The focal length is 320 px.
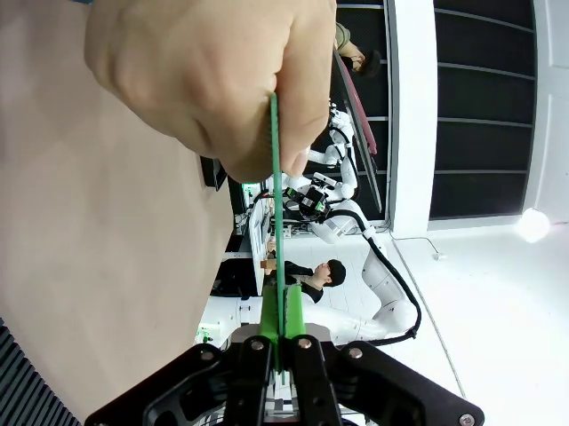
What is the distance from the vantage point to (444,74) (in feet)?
13.079

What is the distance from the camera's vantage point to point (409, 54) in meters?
3.770

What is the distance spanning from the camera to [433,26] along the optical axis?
11.620ft

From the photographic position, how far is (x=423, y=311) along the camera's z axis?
11.442 ft

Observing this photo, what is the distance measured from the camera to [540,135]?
4.056 meters

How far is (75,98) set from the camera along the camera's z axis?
0.275 meters

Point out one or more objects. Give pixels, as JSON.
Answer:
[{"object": "PCB", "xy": [277, 249]}]

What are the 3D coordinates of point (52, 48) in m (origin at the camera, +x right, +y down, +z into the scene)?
(-0.227, -0.167, 0.226)

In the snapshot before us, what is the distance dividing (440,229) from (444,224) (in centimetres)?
13.8

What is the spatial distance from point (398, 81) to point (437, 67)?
719mm

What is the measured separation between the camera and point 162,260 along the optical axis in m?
0.495

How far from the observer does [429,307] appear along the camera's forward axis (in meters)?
3.515

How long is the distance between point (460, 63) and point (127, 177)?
196.45 inches

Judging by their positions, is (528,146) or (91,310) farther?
(528,146)

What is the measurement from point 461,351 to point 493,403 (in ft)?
2.409

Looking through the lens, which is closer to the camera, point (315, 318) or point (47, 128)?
point (47, 128)

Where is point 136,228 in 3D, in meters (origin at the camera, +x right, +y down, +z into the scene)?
(-0.205, 0.015, 0.417)

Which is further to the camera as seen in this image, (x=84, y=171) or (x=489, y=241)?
(x=489, y=241)
